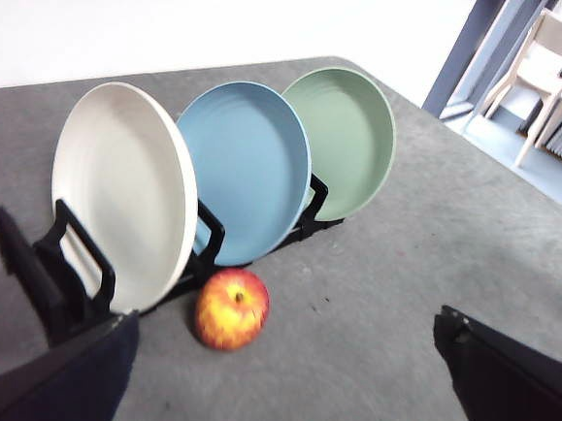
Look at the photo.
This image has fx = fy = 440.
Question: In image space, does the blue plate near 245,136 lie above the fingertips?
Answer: Yes.

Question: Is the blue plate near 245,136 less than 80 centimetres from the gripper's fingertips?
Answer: yes

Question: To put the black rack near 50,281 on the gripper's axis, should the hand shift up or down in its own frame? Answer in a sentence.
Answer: To aim directly at the black rack near 50,281, the end effector must shift, in its own frame, down.

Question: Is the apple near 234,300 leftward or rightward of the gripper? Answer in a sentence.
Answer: To grasp the apple near 234,300, the jaws have to slide left.

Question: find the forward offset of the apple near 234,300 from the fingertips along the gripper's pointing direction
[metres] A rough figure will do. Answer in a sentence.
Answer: The apple near 234,300 lies ahead of the gripper tips, along the gripper axis, by 0.25 metres.

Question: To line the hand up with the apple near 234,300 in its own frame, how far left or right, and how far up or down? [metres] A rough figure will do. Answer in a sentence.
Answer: The in-plane displacement from the gripper axis to the apple near 234,300 amounts to 0.05 metres left and 0.13 metres down.

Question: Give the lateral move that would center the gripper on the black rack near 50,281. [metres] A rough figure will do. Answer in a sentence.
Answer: The lateral shift required before the jaws line up with the black rack near 50,281 is 0.20 metres left.

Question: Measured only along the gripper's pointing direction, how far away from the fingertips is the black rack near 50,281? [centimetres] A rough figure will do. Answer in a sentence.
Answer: Counting only the direction the gripper points, the black rack near 50,281 is ahead of the jaw tips by 21 centimetres.

